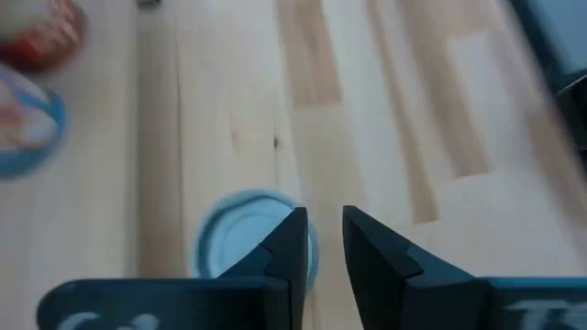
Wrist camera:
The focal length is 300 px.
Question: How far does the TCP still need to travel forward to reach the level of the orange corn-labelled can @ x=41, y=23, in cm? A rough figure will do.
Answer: 13 centimeters

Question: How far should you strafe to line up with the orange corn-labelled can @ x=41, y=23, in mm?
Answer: 185 millimeters to the left

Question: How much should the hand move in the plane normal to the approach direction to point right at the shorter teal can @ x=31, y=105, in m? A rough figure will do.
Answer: 0.17 meters to the left and 0.03 meters up

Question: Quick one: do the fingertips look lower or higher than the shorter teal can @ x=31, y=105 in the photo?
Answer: lower

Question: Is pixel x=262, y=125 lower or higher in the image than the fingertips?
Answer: higher

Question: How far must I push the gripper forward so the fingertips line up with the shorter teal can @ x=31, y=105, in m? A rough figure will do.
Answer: 0.08 meters

